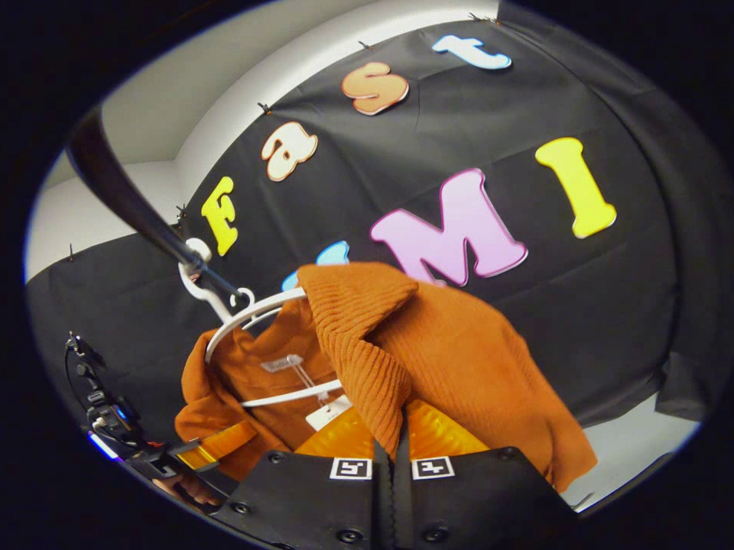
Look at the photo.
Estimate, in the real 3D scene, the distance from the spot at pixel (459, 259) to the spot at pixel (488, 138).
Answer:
roughly 40.2 cm
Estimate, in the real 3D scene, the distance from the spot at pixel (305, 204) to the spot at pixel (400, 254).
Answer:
roughly 37.2 cm
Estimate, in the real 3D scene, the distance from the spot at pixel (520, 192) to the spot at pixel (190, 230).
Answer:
roughly 145.0 cm
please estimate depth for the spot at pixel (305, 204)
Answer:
Close to 76.7 cm.
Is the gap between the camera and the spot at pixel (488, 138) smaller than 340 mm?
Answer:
no
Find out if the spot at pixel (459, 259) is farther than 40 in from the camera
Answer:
no
